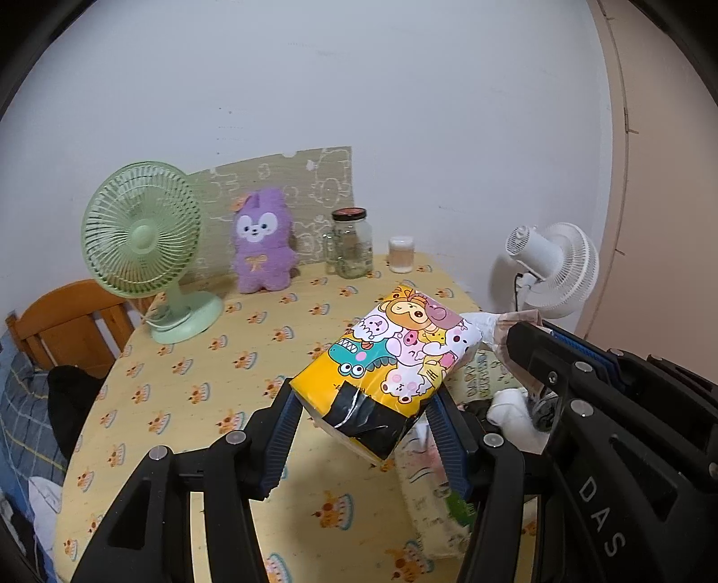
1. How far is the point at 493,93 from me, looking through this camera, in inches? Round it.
20in
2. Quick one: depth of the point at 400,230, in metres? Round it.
0.69m
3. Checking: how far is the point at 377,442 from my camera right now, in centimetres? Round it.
9cm
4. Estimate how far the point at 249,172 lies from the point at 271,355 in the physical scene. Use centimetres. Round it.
42cm
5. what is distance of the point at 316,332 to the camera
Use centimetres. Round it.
44cm
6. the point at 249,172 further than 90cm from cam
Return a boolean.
false
